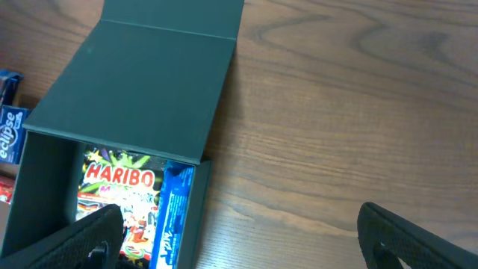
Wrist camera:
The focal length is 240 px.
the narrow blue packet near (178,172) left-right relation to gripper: Left
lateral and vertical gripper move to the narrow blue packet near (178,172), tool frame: 7.2 centimetres to the left; 9.3 centimetres down
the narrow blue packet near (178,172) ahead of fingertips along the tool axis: 17.3 centimetres
